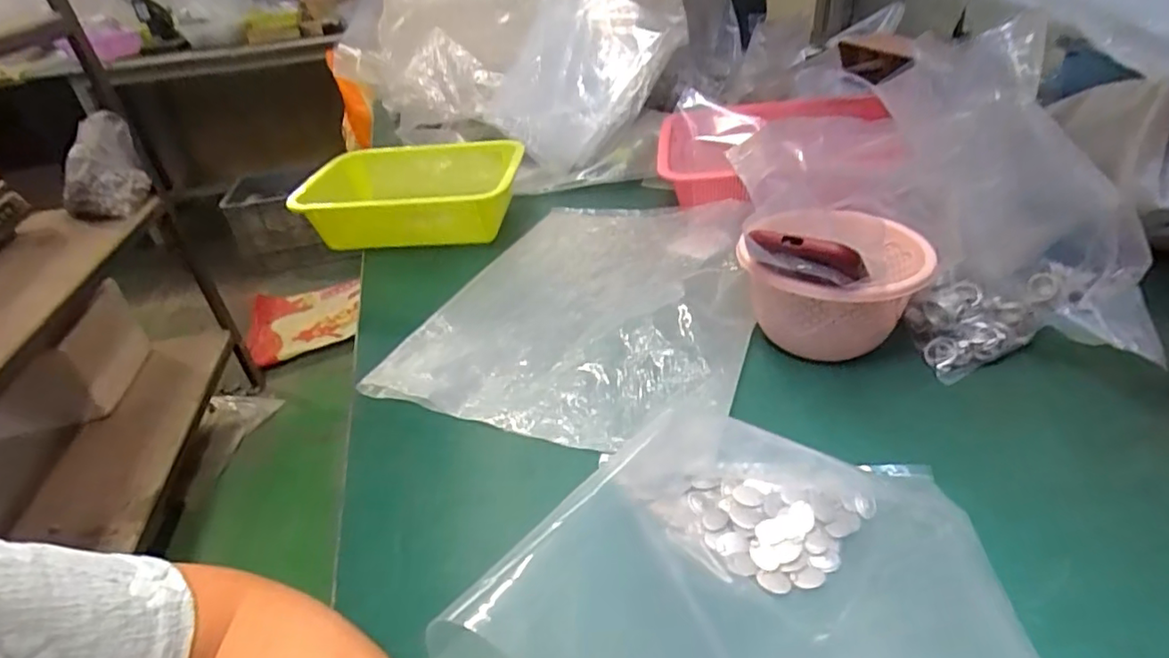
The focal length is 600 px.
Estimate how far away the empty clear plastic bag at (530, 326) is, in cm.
59.0
